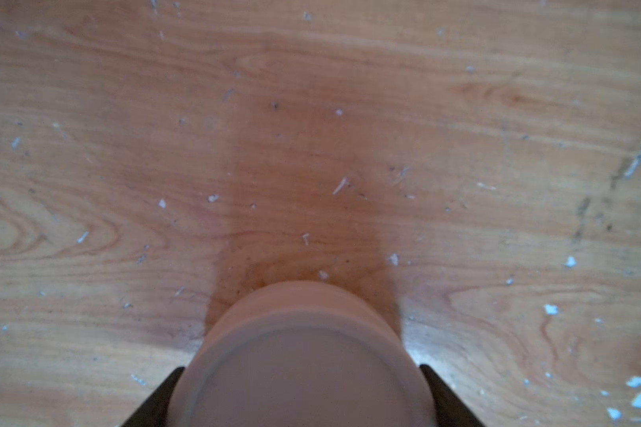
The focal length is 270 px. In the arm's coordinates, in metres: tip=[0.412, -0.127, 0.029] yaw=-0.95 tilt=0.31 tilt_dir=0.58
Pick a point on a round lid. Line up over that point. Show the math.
Round lid: at (305, 394)
Going straight down, the gripper lands at: (300, 380)
Offset right in the image ≈ 0.001 m
Offset up in the image ≈ 0.015 m, ignoring height (the point only appears below the landing spot because of the viewpoint)
Image right, in the arm's axes = (cos(yaw), sin(yaw)) = (cos(-0.95), sin(-0.95)) = (0.582, -0.813)
Image up, in the arm's axes = (-sin(yaw), cos(yaw)) = (0.813, 0.582)
Move = offset right * image right + offset up * image up = 0.001 * (0.582, -0.813) + 0.015 * (0.813, 0.582) = (0.013, 0.008) m
Goal = tip + move = (0.412, -0.127) + (0.013, 0.008) = (0.425, -0.119) m
Distance to move = sqrt(0.013^2 + 0.008^2) = 0.015 m
Lined up before moving (within 0.02 m)? 0.015 < 0.02, so yes
